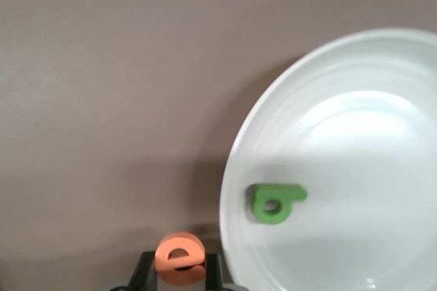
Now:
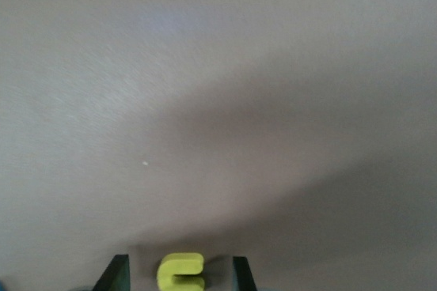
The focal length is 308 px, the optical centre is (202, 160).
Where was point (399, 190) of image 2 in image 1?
[22, 263]
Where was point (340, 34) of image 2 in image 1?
[1, 126]
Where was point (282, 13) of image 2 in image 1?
out of view
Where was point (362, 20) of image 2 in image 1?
[21, 122]
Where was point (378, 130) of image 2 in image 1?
[15, 210]
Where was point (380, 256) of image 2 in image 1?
out of view
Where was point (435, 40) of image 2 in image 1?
[73, 157]
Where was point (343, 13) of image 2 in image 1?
[8, 111]
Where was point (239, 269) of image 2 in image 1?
on the gripper
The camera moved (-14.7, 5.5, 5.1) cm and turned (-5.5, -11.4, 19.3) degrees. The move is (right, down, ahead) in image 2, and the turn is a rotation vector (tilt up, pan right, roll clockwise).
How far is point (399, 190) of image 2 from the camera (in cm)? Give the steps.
In image 1: (22, 263)
Lens distortion: small
With the camera's turn undone = (22, 263) rotated by (5.5, 11.4, -19.3) degrees = (133, 263)
Parallax in x = 133 − 399 = -266 px
Pixels from centre = 133 − 202 = -69 px
Depth = (focal length × move right − pixels from centre × move ahead) / parallax = (308 × (-14.7) − (-69) × 5.1) / (-266) = (-4527.6 − (-351.9)) / (-266) = -4175.7 / (-266) = 15.7 cm
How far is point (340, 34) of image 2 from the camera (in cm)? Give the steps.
In image 1: (1, 126)
Lens distortion: small
With the camera's turn undone = (1, 126) rotated by (5.5, 11.4, -19.3) degrees = (73, 154)
Parallax in x = 73 − 340 = -267 px
Pixels from centre = 73 − 202 = -129 px
Depth = (focal length × move right − pixels from centre × move ahead) / parallax = (308 × (-14.7) − (-129) × 5.1) / (-267) = (-4527.6 − (-657.9)) / (-267) = -3869.7 / (-267) = 14.5 cm
